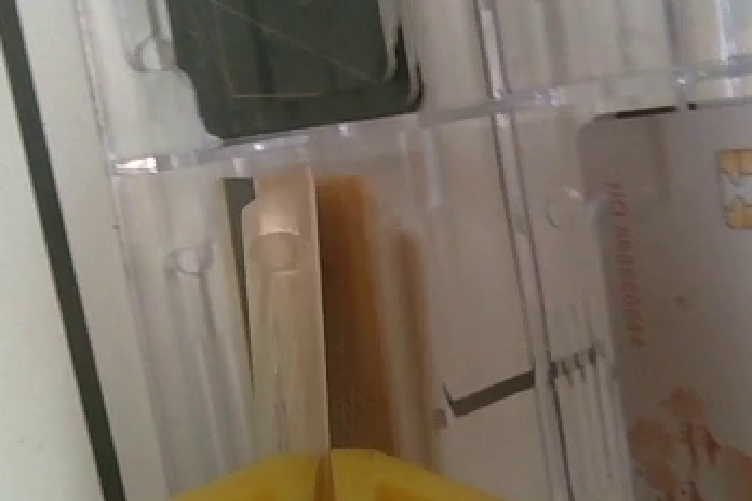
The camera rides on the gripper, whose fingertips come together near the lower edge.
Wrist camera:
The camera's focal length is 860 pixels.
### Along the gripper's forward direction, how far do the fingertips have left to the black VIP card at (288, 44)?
About 9.0 cm.

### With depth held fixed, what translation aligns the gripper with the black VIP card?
Move 0.6 cm to the left and 2.3 cm up.

